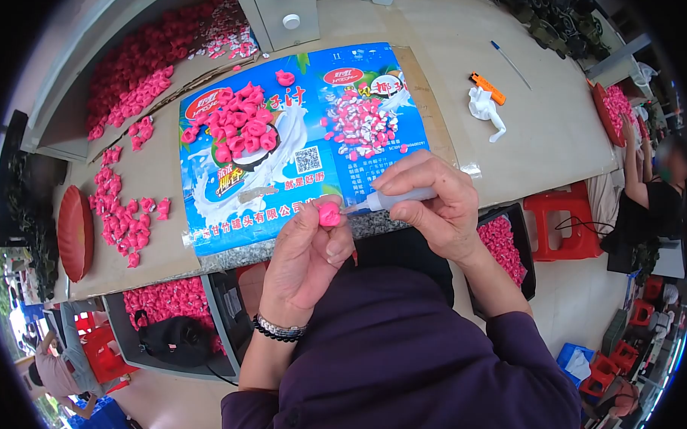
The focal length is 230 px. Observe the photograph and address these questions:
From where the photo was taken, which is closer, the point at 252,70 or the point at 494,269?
the point at 494,269

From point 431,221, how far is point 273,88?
313 millimetres

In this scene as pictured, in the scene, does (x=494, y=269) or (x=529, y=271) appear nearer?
(x=494, y=269)

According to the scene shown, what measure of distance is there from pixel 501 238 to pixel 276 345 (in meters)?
1.135

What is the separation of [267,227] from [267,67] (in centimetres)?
27.4

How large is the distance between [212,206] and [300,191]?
0.141 meters

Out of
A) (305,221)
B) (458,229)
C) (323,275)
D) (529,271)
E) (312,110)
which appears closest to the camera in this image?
(458,229)

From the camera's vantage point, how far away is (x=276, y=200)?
1.036 feet

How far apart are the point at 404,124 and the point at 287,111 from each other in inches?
7.01

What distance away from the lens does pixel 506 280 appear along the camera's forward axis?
0.245 m

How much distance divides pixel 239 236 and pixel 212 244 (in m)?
0.049

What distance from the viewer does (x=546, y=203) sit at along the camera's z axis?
3.164 feet

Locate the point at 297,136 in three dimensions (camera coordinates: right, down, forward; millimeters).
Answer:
(-66, -115, 322)

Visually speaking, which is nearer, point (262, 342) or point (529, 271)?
point (262, 342)

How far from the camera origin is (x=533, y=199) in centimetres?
105.1

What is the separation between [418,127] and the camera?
1.068 ft

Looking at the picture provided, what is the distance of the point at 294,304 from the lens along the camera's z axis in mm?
235

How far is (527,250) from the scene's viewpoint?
3.060 feet

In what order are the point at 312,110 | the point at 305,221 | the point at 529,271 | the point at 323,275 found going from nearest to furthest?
the point at 305,221
the point at 323,275
the point at 312,110
the point at 529,271

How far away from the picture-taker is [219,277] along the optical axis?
1.495ft

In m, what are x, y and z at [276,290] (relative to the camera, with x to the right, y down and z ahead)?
(-0.070, 0.080, 0.228)

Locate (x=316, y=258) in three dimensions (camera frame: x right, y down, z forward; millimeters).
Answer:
(-30, 50, 259)

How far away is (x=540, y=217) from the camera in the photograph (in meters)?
0.991
